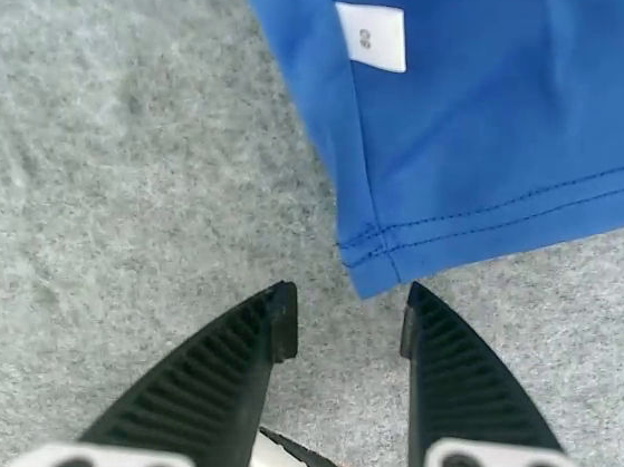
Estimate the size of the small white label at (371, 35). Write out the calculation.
Actual size ≈ 1.3 cm
Edges: (371, 6), (371, 65)
Apparent size = 65 − 6 = 59 px
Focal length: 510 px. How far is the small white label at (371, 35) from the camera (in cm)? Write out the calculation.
Depth = focal length × actual size / apparent size = 510 × 1.3 / 59 = 11.2 cm
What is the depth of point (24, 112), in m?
0.163
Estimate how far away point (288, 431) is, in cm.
22.6
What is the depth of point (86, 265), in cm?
19.1
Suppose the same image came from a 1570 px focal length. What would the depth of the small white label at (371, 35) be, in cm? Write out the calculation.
Depth = focal length × actual size / apparent size = 1570 × 1.3 / 59 = 34.6 cm
